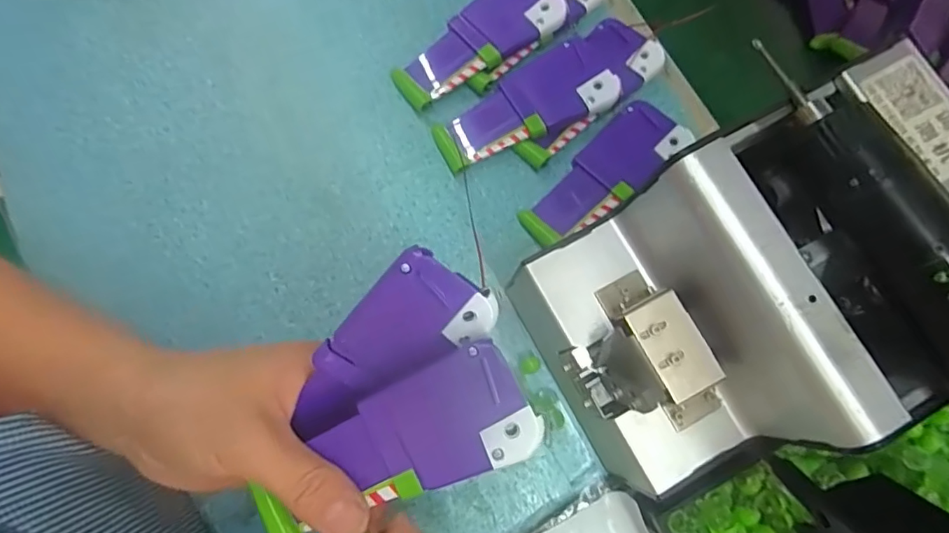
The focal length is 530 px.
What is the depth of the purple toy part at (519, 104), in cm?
35.1
